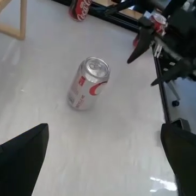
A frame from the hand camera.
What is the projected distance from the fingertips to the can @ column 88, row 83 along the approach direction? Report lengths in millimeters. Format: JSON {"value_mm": 237}
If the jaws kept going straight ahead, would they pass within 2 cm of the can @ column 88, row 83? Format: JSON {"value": false}
